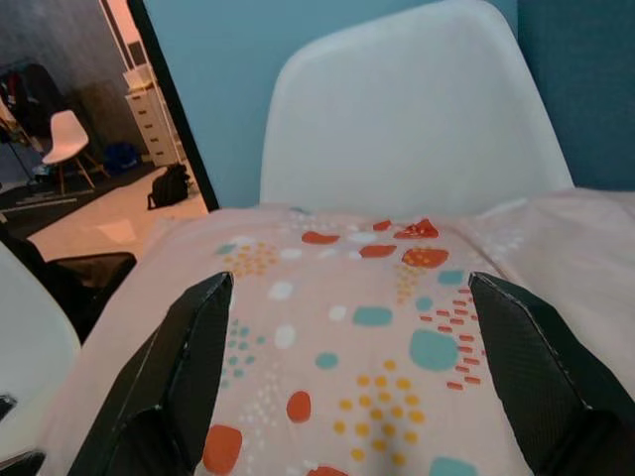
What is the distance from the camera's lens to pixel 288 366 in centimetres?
27.4

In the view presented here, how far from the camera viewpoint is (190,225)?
48.6cm

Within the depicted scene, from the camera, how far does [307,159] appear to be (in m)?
0.495

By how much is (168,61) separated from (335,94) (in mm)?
260

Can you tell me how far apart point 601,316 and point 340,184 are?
1.026 feet

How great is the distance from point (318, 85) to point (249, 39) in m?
0.116

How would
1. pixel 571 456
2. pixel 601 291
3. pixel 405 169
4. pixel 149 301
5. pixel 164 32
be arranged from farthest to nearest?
pixel 164 32
pixel 405 169
pixel 149 301
pixel 601 291
pixel 571 456

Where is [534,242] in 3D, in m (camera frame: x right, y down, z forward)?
(0.154, 0.007, 0.285)

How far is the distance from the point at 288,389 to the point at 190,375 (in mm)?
200

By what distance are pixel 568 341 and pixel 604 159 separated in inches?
15.51

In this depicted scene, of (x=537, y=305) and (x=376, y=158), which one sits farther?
(x=376, y=158)

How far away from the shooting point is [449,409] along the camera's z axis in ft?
0.727

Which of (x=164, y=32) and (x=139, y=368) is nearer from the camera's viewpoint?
(x=139, y=368)

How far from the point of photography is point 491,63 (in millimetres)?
386

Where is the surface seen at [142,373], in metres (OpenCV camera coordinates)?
(-0.031, 0.025, 0.072)

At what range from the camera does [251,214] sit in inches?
18.56

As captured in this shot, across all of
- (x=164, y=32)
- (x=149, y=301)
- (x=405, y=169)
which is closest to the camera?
(x=149, y=301)

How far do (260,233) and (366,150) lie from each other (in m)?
0.161

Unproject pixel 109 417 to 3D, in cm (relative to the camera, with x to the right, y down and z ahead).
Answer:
(-3.4, 3.0, 6.5)

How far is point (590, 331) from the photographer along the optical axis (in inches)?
8.62

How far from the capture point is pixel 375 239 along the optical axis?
14.61 inches

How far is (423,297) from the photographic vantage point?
0.919 ft

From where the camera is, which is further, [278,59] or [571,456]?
[278,59]
